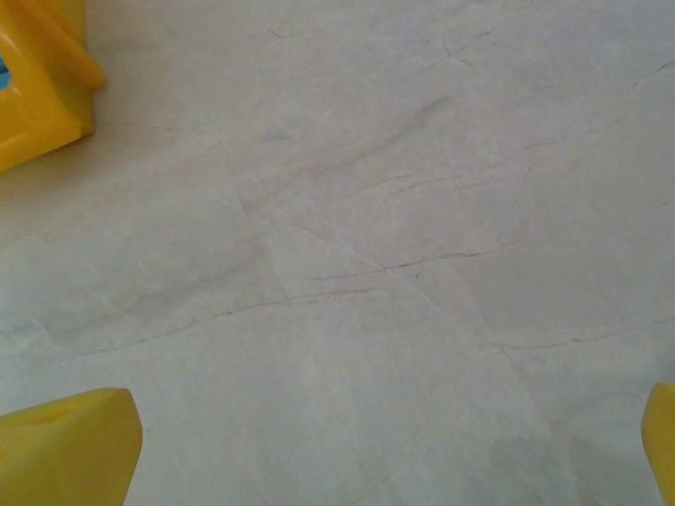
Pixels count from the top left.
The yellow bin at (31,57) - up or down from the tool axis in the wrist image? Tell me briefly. Needs to go up.
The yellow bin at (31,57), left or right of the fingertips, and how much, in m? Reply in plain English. 0.140 m left to line up with the yellow bin at (31,57).
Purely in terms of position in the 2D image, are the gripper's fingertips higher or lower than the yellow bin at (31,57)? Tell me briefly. In the 2D image, the gripper's fingertips appear lower than the yellow bin at (31,57).
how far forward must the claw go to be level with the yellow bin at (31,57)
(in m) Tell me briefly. Roughly 0.141 m ahead of the tips.
